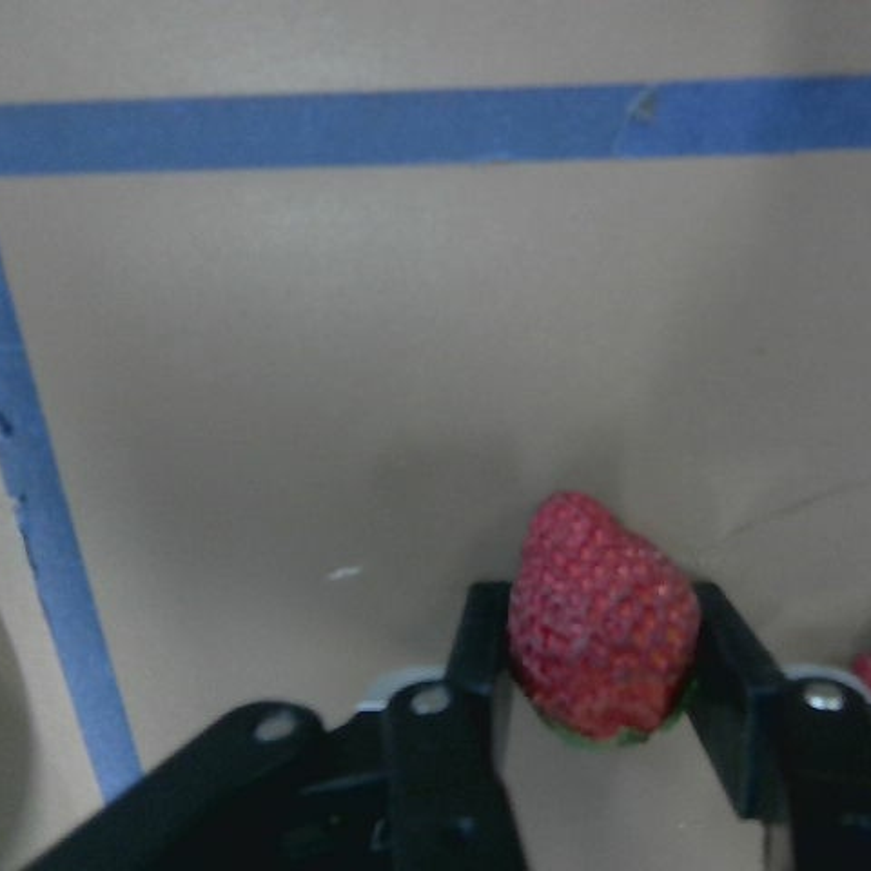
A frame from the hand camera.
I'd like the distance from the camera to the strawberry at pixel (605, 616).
It's about 12.3cm away.
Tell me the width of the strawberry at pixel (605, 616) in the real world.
Around 2.8cm across.
